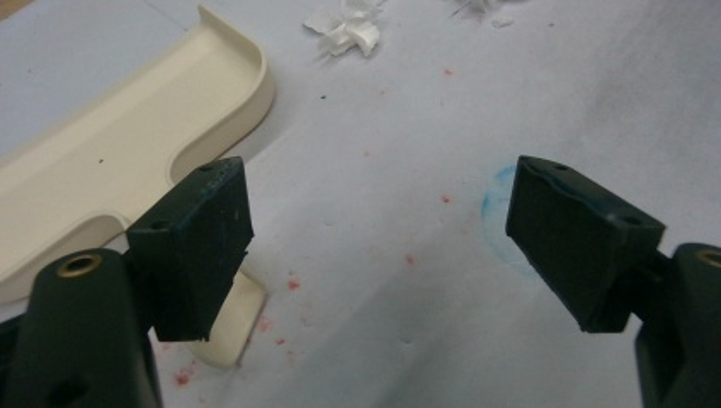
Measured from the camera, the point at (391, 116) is 0.174 m away.
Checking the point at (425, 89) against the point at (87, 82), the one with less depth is the point at (425, 89).
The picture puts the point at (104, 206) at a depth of 0.174 m.
